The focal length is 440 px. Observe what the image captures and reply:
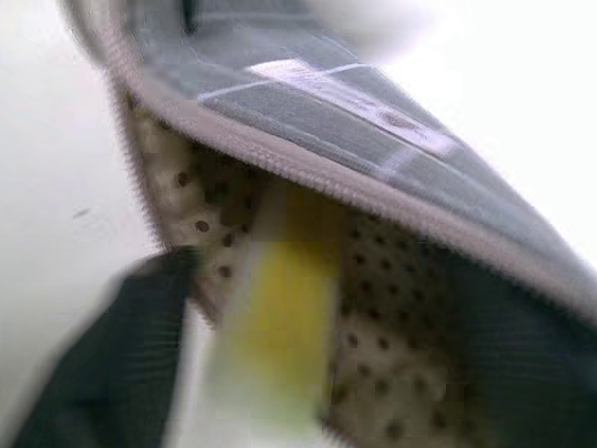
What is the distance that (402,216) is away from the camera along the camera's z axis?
68 mm

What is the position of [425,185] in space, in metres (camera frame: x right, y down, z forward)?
(0.021, -0.006, 0.073)

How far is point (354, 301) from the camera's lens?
0.343 feet

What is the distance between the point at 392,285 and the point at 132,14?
0.084 meters

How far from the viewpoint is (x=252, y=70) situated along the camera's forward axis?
10.9 cm

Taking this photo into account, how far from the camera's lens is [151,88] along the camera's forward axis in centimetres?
8.1

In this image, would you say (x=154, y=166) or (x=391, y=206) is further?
(x=154, y=166)

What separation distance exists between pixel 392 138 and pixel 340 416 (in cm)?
5.9

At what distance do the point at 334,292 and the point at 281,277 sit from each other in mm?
13

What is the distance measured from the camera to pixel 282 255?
0.328 feet

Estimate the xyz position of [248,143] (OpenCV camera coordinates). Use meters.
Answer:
(-0.009, -0.014, 0.075)

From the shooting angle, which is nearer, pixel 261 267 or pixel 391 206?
pixel 391 206

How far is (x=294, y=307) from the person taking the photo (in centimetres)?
9.3

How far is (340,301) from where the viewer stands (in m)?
0.102

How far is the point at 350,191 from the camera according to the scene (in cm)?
7.0

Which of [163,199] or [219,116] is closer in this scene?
[219,116]

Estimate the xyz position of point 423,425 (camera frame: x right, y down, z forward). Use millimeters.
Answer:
(26, 41, 90)

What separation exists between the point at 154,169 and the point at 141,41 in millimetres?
30

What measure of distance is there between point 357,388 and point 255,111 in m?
0.062

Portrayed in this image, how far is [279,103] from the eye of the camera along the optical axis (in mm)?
90
